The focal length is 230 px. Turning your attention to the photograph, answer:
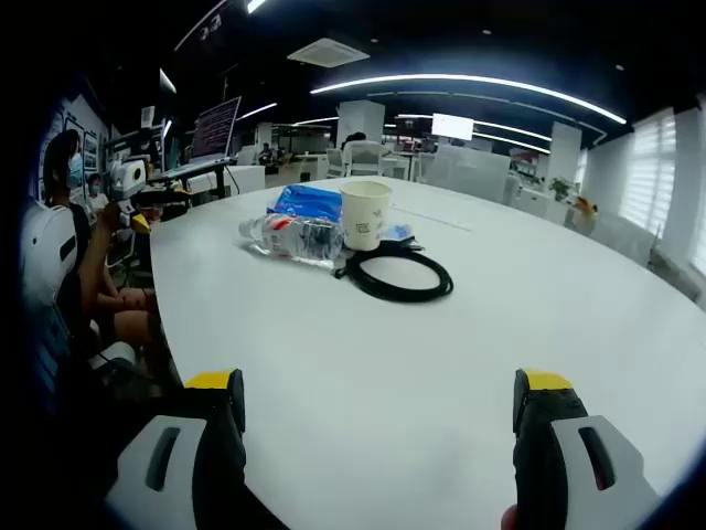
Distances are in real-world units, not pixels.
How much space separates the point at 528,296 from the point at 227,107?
3.424ft

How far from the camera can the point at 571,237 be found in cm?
72.9

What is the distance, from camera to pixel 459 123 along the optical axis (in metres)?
2.383

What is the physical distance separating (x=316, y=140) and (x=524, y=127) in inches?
185.70

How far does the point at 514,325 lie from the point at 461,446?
171 mm

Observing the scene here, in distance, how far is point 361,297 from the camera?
0.266 m

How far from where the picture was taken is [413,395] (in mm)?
159

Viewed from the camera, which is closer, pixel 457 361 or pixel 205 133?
pixel 457 361

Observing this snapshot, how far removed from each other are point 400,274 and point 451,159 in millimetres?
1117

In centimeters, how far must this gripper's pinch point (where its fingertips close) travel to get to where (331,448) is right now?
6.9

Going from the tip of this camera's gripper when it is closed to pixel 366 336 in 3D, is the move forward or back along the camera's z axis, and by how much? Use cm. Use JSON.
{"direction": "forward", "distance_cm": 8.5}

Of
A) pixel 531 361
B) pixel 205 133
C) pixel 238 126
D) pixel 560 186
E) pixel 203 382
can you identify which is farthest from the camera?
pixel 238 126

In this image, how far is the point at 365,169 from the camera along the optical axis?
9.647 feet

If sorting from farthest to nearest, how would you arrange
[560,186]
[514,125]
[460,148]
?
[514,125], [560,186], [460,148]

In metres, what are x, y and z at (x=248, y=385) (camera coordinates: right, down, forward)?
(-0.095, 0.089, 0.146)

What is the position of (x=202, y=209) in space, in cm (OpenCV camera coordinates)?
(-52.8, -19.0, 57.2)

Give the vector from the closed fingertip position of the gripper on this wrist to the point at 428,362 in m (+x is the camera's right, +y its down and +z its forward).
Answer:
(0.037, 0.025, 0.061)

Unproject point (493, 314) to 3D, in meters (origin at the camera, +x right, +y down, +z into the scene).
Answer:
(0.148, 0.053, 0.257)

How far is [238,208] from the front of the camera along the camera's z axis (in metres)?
0.583

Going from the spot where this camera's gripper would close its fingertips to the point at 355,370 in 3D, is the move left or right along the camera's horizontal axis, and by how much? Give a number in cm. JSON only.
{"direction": "left", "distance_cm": 2.5}

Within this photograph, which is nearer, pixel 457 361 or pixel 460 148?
pixel 457 361

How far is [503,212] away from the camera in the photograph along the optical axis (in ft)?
2.793

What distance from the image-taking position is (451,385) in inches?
6.56

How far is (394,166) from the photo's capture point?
3116 millimetres

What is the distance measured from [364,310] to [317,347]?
0.070 m

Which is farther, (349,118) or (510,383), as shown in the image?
(349,118)

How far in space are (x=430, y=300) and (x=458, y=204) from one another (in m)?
0.655
